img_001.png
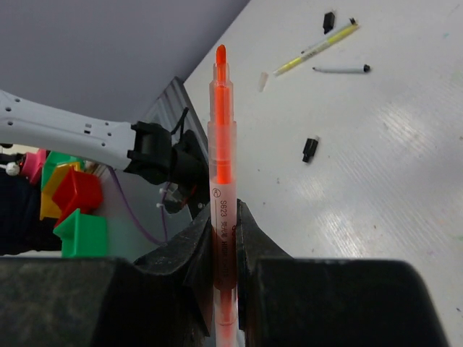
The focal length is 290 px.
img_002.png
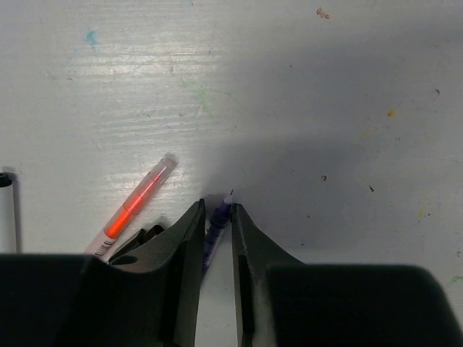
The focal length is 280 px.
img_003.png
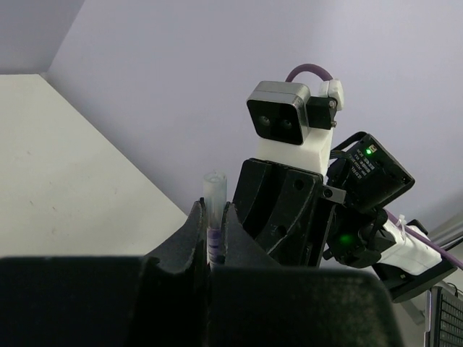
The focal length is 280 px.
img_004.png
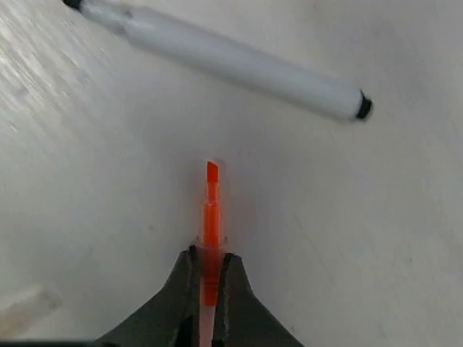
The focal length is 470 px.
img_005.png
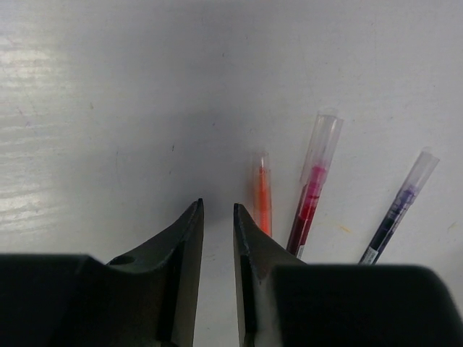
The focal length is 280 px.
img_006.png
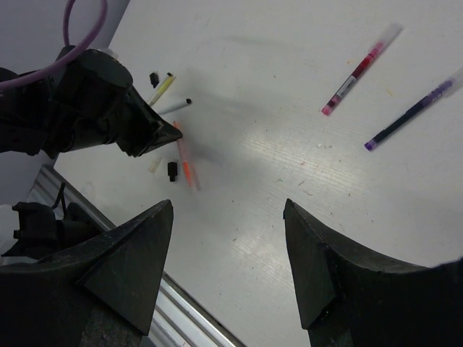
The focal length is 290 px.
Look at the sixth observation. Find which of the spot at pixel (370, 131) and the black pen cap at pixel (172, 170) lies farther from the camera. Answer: black pen cap at pixel (172, 170)
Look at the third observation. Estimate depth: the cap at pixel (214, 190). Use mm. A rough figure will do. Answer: 135
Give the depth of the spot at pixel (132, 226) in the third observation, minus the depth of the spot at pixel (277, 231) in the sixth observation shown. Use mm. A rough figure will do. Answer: 230
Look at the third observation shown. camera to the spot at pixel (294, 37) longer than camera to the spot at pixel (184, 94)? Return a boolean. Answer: False
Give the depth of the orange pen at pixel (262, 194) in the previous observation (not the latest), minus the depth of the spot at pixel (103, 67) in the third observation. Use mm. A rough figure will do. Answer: -555
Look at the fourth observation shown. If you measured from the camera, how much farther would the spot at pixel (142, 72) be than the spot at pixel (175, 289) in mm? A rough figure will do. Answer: 25
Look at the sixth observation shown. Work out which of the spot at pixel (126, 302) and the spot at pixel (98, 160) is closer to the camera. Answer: spot at pixel (126, 302)
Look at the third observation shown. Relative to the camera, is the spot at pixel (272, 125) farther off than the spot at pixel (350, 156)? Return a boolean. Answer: False
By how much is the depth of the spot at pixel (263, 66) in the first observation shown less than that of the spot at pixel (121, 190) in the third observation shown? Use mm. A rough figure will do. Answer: 143
